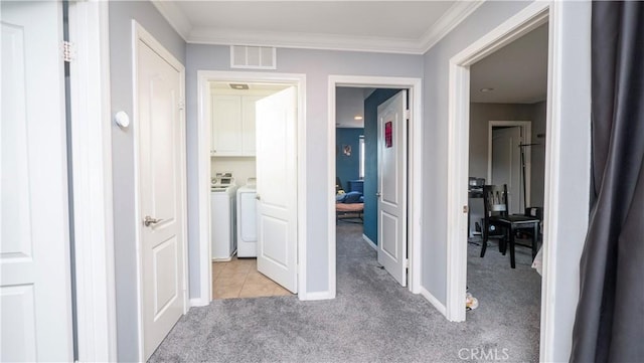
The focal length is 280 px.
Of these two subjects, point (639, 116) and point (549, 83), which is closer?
point (639, 116)

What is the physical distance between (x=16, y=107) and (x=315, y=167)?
1.88 meters

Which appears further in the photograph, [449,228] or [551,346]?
[449,228]

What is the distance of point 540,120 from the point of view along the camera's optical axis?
492 cm

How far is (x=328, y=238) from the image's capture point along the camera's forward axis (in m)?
2.62

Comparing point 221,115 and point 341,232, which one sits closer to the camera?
point 221,115

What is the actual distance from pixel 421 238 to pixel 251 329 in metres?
1.70

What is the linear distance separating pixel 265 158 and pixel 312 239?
106 cm

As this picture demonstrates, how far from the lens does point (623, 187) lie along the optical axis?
1.16 meters

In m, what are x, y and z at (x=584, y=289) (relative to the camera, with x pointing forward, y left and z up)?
(1.23, -1.15, -0.47)

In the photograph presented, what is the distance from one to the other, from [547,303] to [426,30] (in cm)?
216

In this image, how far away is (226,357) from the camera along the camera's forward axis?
6.07 ft

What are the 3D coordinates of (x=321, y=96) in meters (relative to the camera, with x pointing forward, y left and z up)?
(2.57, 0.00, 0.78)

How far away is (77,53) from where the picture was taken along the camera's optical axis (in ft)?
4.32

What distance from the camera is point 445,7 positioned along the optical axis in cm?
206

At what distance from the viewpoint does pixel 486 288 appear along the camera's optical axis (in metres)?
2.85

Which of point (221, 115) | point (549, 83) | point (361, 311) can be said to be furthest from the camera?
point (221, 115)

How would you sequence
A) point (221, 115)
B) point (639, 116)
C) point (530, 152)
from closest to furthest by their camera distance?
point (639, 116) < point (221, 115) < point (530, 152)

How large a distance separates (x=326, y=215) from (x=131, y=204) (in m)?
1.53

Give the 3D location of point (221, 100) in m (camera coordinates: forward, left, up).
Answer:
(4.00, 1.43, 1.16)

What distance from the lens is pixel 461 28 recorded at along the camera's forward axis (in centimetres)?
209

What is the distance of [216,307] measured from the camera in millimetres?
2486

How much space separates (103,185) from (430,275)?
8.29 feet
